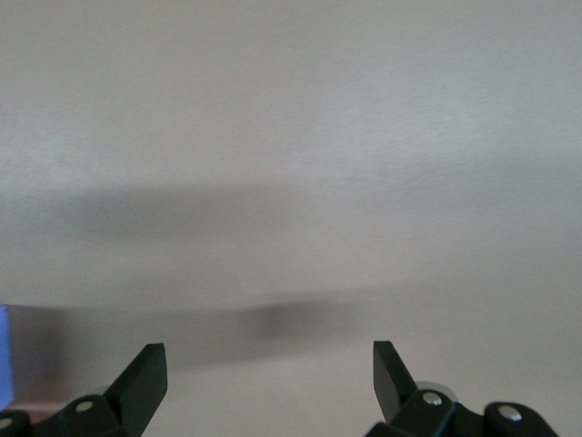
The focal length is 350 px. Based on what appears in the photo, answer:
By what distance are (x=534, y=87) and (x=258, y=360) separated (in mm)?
235

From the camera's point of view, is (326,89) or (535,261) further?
(535,261)

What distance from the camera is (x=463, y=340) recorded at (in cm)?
22.7

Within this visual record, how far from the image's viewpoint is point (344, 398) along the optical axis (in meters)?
0.226

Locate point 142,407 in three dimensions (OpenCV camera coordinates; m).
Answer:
(-0.054, 0.067, 0.124)

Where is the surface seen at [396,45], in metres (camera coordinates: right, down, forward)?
(0.059, -0.100, 0.200)

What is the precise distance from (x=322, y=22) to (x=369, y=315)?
0.175 meters

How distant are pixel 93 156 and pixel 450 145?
207 mm

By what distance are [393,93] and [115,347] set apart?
8.81 inches

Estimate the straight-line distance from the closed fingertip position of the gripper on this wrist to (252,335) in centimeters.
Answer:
5.5

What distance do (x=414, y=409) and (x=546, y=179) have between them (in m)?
0.188

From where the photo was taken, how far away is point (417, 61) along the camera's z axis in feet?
0.663

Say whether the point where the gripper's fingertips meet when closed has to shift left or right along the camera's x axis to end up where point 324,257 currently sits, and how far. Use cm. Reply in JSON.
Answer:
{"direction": "right", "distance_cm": 2.9}

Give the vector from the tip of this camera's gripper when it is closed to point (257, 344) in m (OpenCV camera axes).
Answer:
(-0.011, 0.017, 0.053)

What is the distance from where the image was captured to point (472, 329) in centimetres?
22.6

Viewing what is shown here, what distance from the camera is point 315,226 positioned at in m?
0.208

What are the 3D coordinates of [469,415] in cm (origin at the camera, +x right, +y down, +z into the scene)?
(5.2, 5.8, 10.3)

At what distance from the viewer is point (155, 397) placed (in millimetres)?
137

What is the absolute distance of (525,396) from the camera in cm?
23.5

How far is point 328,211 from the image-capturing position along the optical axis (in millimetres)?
208

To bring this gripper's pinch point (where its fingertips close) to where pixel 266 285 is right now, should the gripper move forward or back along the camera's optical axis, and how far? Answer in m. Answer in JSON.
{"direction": "forward", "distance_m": 0.048}

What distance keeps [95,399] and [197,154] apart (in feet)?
0.429

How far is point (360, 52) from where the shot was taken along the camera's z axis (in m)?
0.199

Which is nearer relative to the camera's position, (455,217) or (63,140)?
(63,140)
